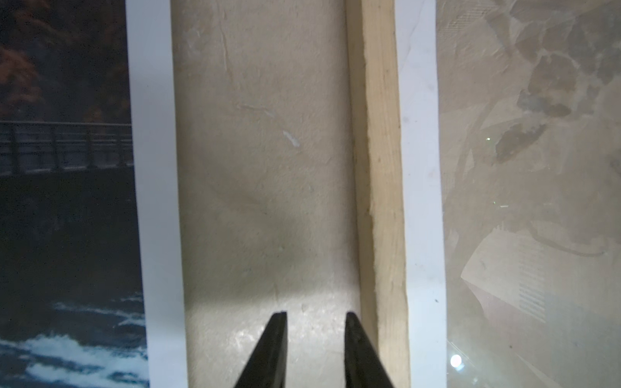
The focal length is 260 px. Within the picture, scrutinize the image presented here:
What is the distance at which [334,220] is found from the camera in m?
0.12

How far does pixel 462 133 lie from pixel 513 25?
0.06m

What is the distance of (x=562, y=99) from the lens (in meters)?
0.13

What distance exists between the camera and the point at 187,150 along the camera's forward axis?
0.11 metres

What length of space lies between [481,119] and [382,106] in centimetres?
5.4

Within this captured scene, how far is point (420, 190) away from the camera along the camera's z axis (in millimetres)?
128

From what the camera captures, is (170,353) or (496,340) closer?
(170,353)

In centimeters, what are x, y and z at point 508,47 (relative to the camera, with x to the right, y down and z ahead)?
(10.1, -7.0, 12.7)

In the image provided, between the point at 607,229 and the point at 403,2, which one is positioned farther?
the point at 607,229

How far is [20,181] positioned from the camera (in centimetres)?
10.2

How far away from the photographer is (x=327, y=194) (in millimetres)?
122

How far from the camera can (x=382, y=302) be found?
0.12 metres

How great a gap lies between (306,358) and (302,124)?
0.10 meters

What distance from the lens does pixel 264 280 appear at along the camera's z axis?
0.12 metres

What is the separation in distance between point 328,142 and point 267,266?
6.1cm

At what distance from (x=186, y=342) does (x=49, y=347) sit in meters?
0.05

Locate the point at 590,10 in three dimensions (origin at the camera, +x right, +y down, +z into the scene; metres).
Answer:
(0.150, -0.092, 0.131)

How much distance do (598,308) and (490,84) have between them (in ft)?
0.46

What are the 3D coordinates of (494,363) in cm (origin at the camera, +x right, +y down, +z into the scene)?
(10.2, 8.7, 14.5)

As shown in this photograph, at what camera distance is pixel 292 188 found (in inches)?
4.71
